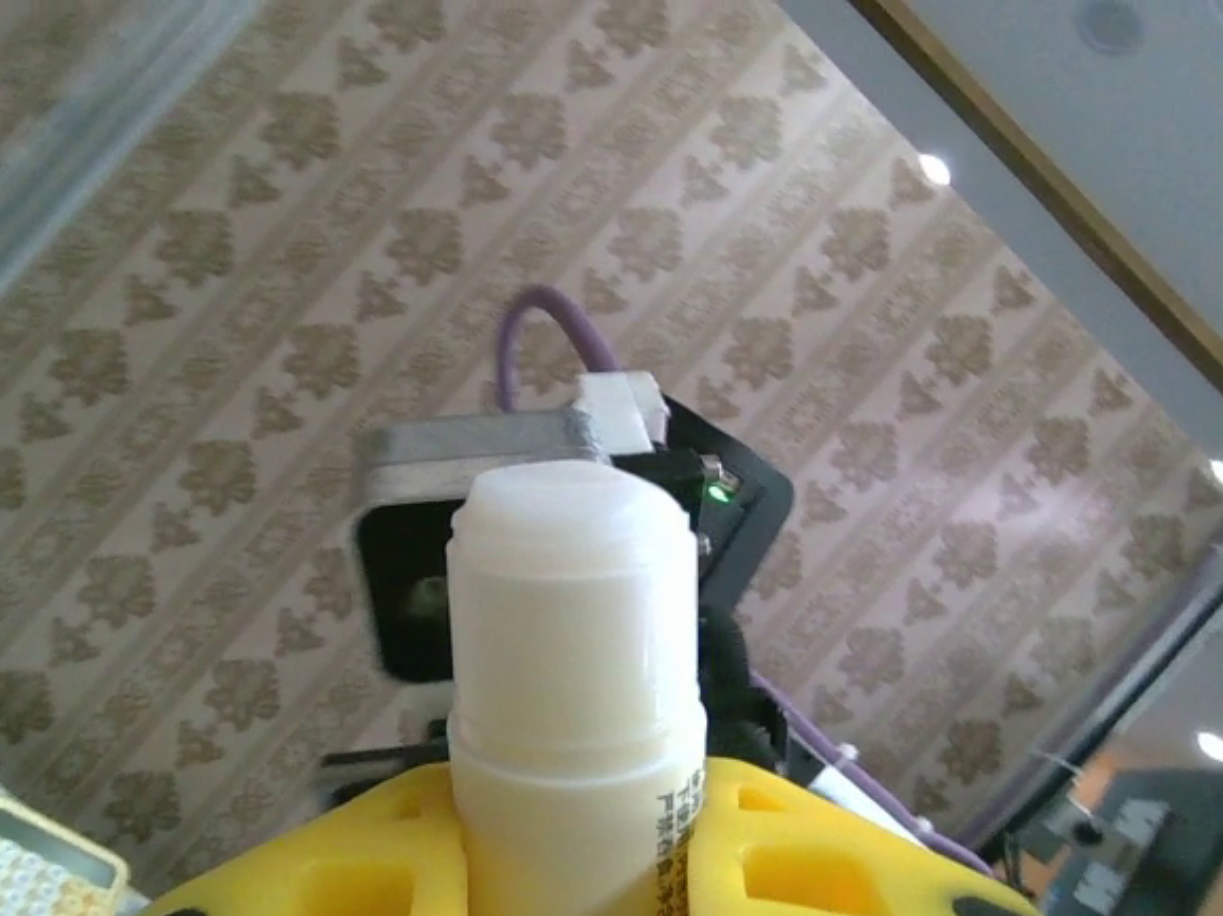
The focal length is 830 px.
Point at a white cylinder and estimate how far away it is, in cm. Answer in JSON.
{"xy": [570, 555], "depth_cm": 7.0}
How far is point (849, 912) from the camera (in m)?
0.07
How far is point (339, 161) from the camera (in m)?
0.71
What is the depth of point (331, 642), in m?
0.74
